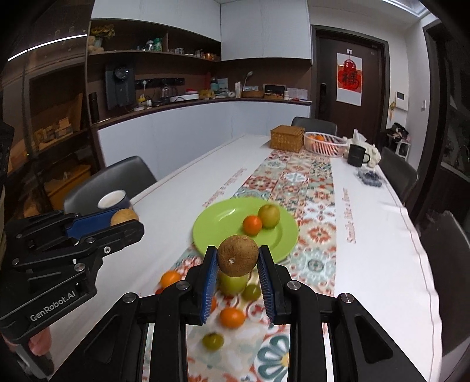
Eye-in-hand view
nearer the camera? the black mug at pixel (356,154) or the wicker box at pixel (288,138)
The black mug
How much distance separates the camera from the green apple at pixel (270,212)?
36.6 cm
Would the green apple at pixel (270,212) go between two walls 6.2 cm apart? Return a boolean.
True
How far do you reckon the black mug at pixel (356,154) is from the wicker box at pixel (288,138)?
35.1 cm
